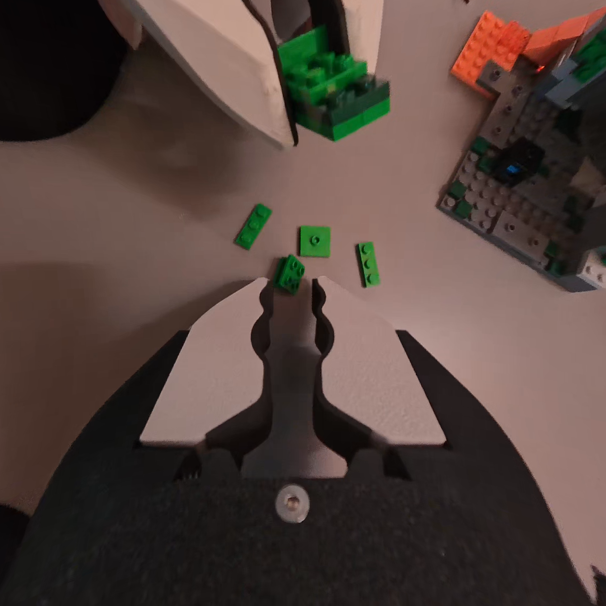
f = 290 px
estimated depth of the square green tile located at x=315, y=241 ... 15.4 centimetres.
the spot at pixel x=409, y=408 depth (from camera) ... 7.1 centimetres.
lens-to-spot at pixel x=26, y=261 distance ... 13.2 centimetres.
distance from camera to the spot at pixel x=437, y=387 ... 7.6 centimetres.
